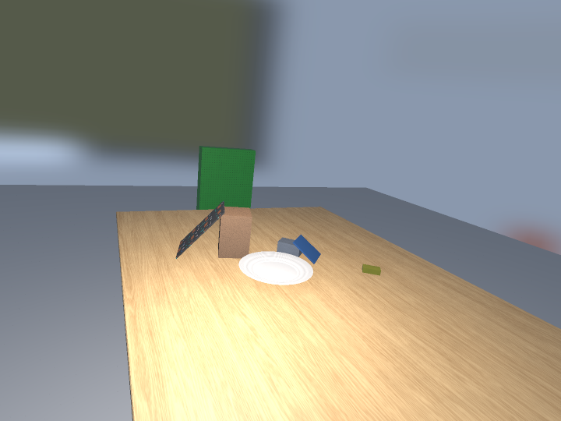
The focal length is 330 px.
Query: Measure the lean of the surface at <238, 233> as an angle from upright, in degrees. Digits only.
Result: 0
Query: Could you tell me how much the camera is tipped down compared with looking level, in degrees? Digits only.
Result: 16
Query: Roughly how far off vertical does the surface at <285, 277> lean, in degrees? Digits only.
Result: 87
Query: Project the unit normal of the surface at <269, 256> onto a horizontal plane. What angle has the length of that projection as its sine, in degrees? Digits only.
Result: 18
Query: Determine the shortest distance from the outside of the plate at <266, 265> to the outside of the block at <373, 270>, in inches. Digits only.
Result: 7.7
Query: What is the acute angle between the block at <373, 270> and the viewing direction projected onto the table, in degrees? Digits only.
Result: 81
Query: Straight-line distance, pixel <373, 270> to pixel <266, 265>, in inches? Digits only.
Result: 15.2
